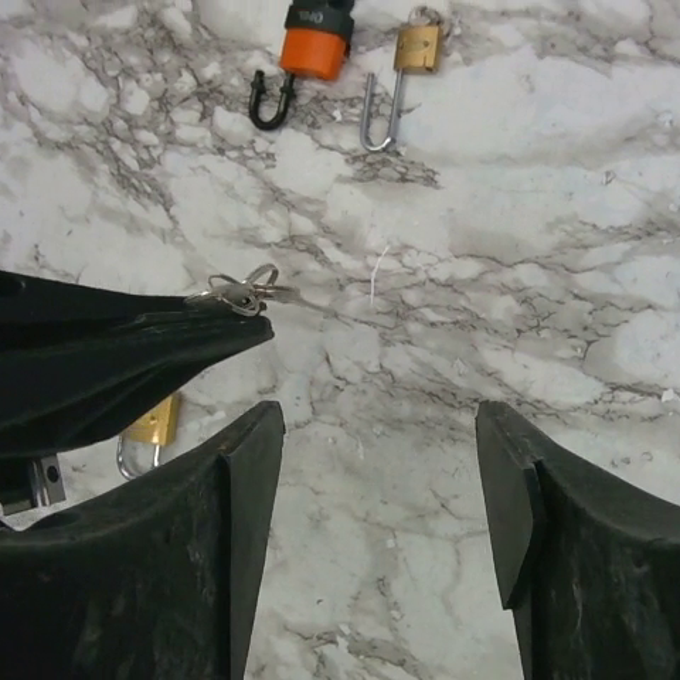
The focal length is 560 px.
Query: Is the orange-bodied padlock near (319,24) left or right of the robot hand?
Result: Should be left.
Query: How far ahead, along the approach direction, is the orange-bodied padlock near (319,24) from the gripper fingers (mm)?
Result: About 311 millimeters, forward only.
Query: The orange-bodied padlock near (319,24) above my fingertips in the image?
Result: Yes.
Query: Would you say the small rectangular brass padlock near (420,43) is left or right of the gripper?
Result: Pretty sure it's right.
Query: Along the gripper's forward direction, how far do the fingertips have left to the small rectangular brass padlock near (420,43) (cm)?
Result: 29 centimeters or so.
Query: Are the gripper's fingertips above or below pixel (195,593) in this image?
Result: The gripper's fingertips appear above pixel (195,593) in the image.
